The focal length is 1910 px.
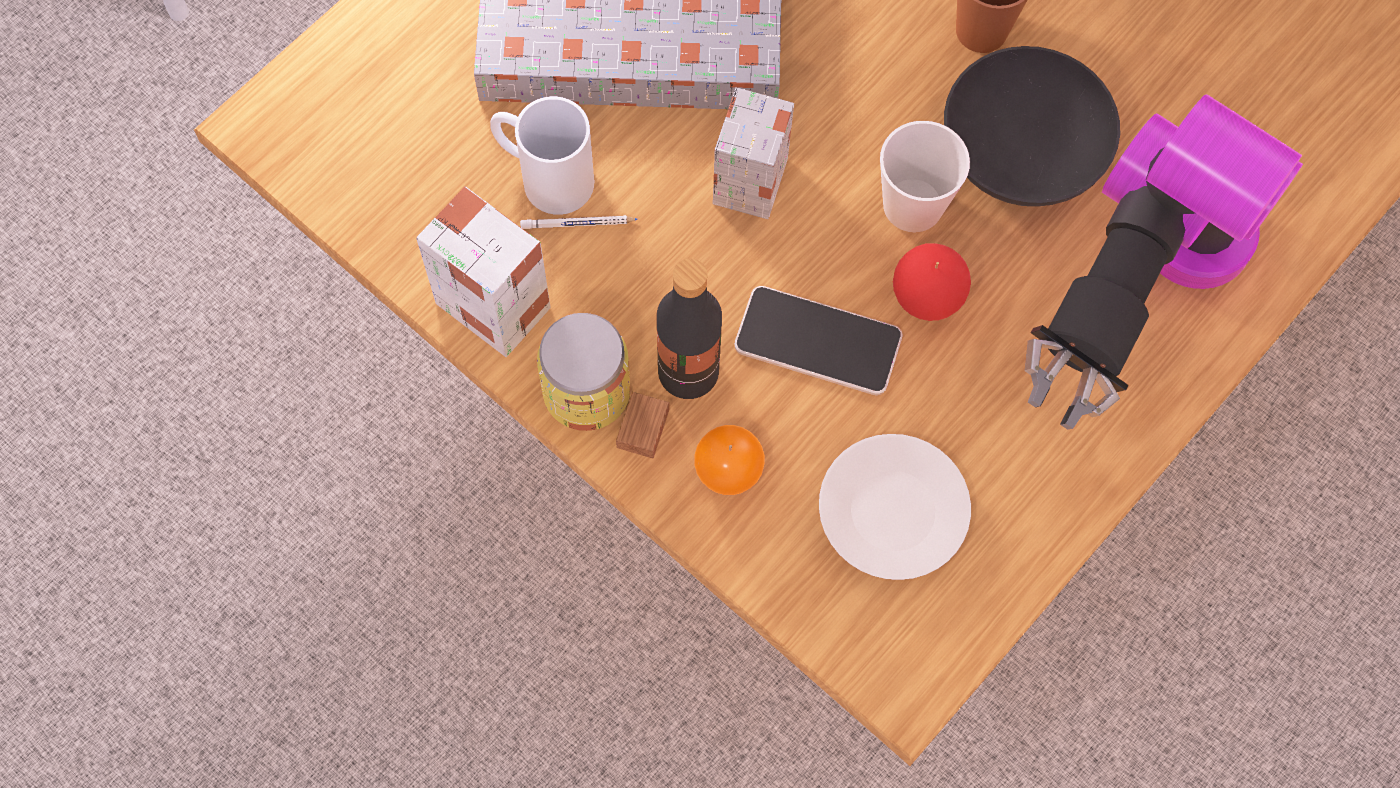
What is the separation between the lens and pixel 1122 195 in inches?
67.81

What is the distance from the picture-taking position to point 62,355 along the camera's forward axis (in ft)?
8.330

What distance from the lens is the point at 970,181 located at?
75.06 inches

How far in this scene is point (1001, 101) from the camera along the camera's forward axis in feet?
6.464

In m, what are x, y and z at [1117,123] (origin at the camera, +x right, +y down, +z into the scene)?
(0.417, -0.270, 1.912)

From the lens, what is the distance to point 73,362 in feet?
8.319

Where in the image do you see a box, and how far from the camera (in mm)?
(485, 271), 1737 mm

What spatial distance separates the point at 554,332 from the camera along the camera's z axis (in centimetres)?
176.9

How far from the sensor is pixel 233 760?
7.726 feet

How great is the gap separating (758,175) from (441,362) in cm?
82.0

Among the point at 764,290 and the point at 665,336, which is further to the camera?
the point at 764,290

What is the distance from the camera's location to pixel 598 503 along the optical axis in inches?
97.47

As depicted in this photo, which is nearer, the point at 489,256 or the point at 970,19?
the point at 489,256

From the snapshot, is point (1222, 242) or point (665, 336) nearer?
point (665, 336)

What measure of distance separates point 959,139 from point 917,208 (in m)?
0.078

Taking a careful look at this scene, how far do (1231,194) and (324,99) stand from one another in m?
0.931

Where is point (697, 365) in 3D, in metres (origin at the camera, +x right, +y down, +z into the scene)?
(-0.002, -0.027, 1.779)

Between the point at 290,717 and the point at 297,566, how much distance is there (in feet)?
0.635

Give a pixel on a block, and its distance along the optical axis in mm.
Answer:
(642, 425), 1826 mm
